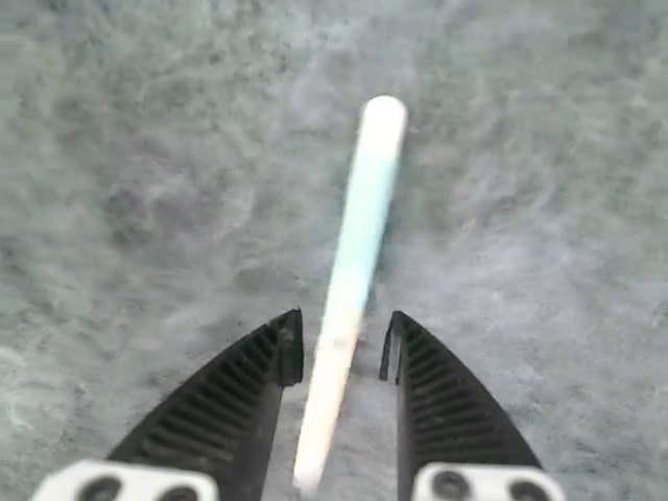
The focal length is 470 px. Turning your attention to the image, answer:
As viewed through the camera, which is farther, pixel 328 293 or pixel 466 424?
pixel 328 293

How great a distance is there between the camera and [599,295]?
16.1cm

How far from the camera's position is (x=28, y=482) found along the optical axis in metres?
0.208

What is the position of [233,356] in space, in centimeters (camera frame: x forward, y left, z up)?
(10.9, 2.6, -2.4)

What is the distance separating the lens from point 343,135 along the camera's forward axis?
135mm

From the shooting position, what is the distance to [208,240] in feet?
0.495

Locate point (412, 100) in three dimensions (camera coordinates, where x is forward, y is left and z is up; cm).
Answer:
(13.1, -1.9, 4.2)

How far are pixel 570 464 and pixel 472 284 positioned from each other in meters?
0.105

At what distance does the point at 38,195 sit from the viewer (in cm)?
14.4

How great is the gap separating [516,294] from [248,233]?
9.2 centimetres

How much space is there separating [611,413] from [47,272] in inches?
8.41

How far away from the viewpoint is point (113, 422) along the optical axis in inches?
7.50

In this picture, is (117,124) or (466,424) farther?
(117,124)

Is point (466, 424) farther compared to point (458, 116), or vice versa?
point (458, 116)

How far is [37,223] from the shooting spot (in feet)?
0.487

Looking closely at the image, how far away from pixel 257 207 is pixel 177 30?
5.2 cm

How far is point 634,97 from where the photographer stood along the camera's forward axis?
0.429 ft
